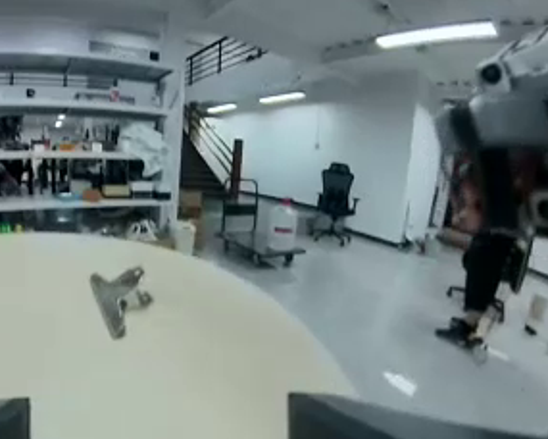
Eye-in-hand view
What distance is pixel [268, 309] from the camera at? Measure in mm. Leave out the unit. 435
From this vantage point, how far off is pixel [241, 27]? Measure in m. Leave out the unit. 3.387
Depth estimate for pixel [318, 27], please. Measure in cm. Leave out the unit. 368.1
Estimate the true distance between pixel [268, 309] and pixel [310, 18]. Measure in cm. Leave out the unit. 396.4
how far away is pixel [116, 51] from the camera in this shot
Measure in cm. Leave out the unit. 706.8
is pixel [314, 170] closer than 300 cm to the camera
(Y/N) N.
